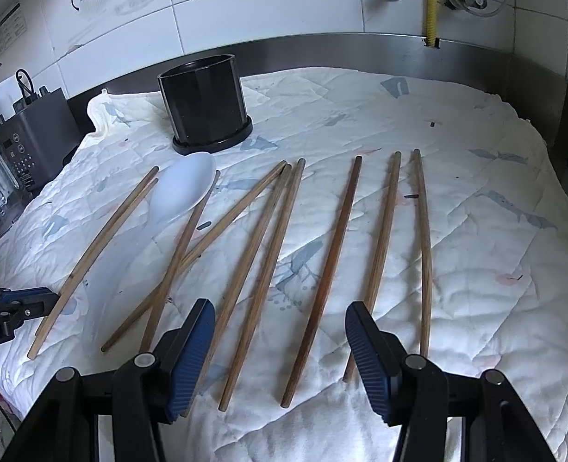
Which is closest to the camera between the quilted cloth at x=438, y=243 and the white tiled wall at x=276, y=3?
the quilted cloth
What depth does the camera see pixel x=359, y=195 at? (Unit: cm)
24.2 cm
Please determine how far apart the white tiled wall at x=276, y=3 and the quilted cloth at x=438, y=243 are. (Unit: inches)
18.0 in
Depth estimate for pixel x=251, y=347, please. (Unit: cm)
15.3 cm
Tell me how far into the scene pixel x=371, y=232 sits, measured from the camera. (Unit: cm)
20.6 cm
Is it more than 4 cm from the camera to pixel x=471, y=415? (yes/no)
yes
